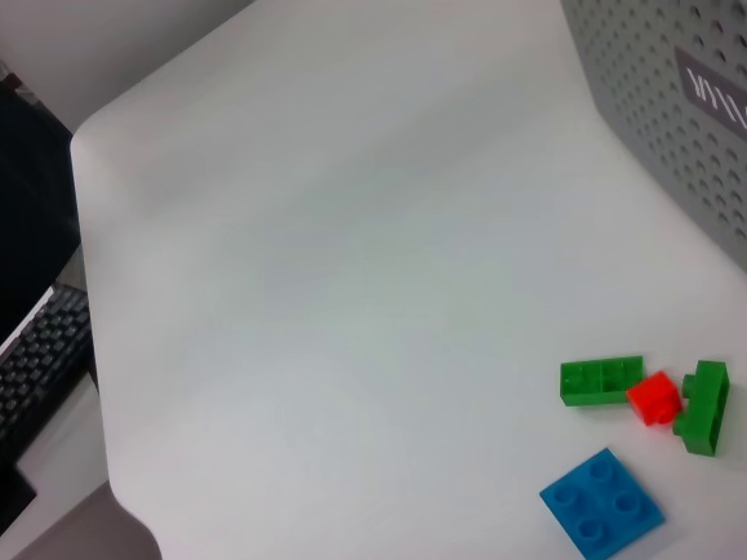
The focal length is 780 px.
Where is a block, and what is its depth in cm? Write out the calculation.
Location: (603, 507)
Opposite edges: (577, 468), (629, 544)
Span in the image = sqrt((629 - 577)^2 + (544 - 468)^2) = 92 px
Physical span: about 3.3 cm
Depth = focal length * physical span / span in the image = 780 * 3.3 / 92 = 28.0 cm
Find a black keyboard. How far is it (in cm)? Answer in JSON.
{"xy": [0, 399], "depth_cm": 80.2}
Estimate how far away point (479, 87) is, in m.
0.457
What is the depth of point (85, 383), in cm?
79.6
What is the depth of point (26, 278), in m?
0.747
